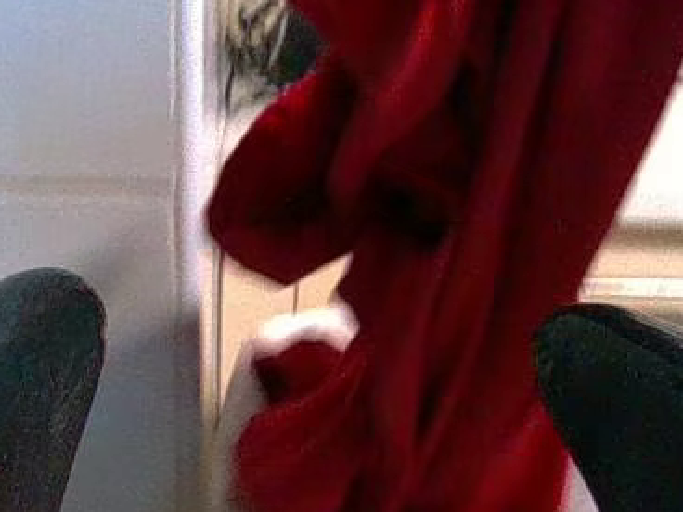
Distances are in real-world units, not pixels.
Euclidean the point at 145,78–the point at 43,80 ... 4 cm
camera depth of the point at 127,65 ... 31 cm
the point at 43,425 distance from the point at 173,332 ... 30 cm
depth reading for the point at 43,80 ... 30 cm
the point at 145,78 distance from viewpoint ... 31 cm
closer to camera (the point at 173,332 vs the point at 143,128) ... the point at 143,128
relative depth the point at 49,193 wrt the point at 43,425 ... 25 cm
Euclidean distance the point at 49,193 to the point at 127,65 ... 7 cm
